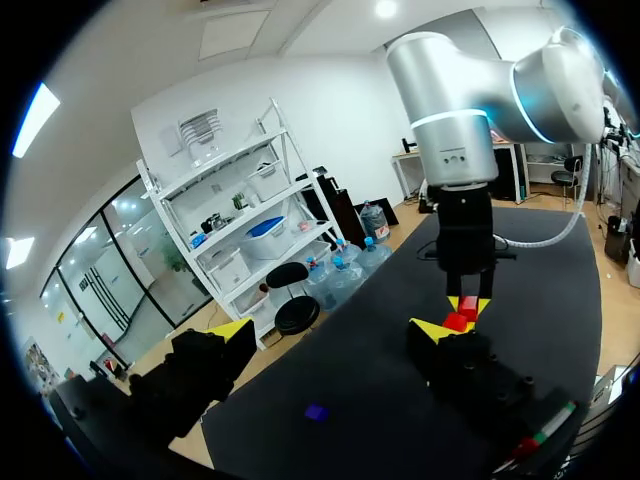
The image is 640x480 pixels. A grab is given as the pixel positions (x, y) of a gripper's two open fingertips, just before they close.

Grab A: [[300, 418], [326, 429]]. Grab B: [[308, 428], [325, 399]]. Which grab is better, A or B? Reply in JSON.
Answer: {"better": "B", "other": "slips"}

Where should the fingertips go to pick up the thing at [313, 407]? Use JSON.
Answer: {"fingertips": [[316, 426], [321, 403]]}

